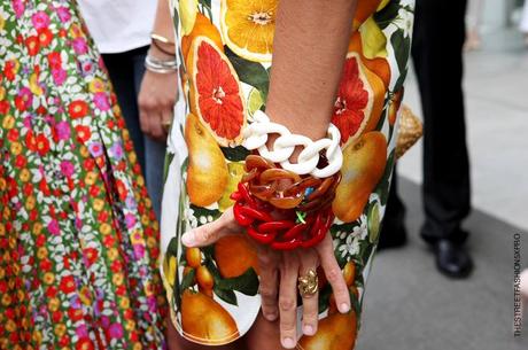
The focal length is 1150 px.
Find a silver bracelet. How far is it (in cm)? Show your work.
Pixel: (160, 65)
Edges: (145, 62), (177, 68)
Apparent size = √((177 - 145)² + (68 - 62)²) = 33 px
True size ≈ 4.6 cm
Depth = focal length · true size / apparent size = 1150 · 4.6 / 33 = 160.3 cm
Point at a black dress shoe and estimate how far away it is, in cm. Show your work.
Pixel: (452, 258)
Edges: (436, 242), (468, 274)
Apparent size = √((468 - 436)² + (274 - 242)²) = 45 px
True size ≈ 10.4 cm
Depth = focal length · true size / apparent size = 1150 · 10.4 / 45 = 265.8 cm
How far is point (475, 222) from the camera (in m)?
2.919
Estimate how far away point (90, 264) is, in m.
1.594
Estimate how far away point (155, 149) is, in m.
1.754
